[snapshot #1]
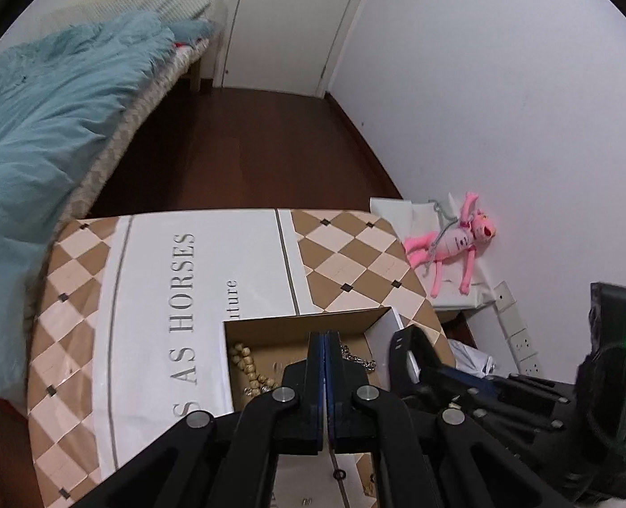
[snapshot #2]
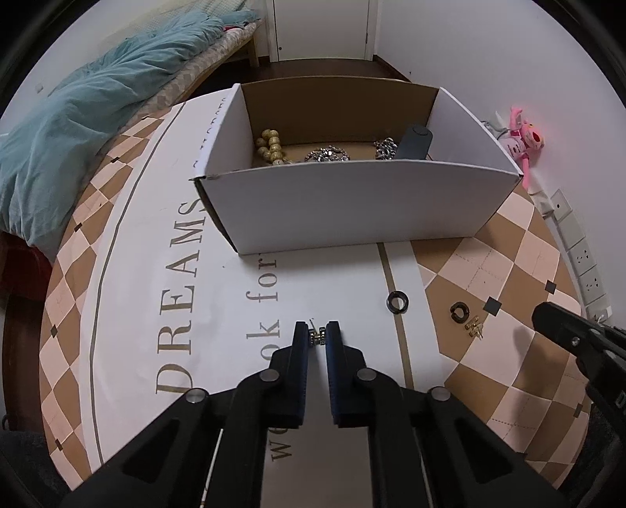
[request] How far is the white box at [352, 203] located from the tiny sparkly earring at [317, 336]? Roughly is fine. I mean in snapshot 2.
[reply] 7 cm
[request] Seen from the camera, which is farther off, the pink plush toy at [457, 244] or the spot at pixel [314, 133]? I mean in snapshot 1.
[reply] the spot at pixel [314, 133]
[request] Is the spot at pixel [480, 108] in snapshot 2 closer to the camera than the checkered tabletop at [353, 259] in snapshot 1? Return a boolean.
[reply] false
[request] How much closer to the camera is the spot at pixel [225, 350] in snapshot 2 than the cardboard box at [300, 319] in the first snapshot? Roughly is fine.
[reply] 12 cm
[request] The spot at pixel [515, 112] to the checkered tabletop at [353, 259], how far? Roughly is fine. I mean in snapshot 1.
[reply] 75 cm
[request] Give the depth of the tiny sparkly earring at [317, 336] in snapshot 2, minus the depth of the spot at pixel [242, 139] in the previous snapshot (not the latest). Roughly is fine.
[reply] -120 cm
